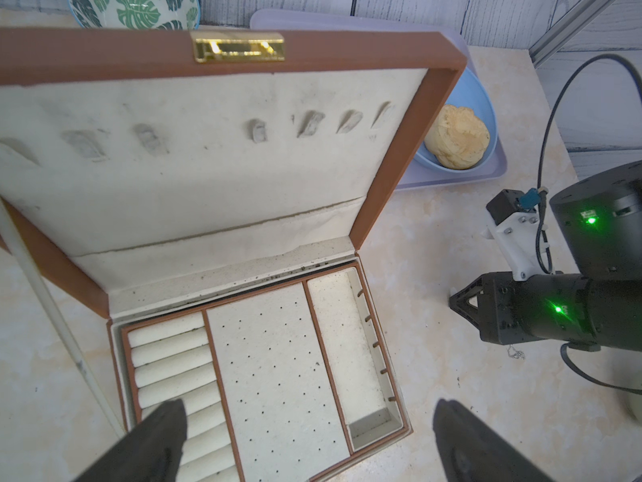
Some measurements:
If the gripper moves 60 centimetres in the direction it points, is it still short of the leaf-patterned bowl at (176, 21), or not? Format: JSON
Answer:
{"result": false}
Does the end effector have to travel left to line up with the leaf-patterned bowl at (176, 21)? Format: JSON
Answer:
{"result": true}
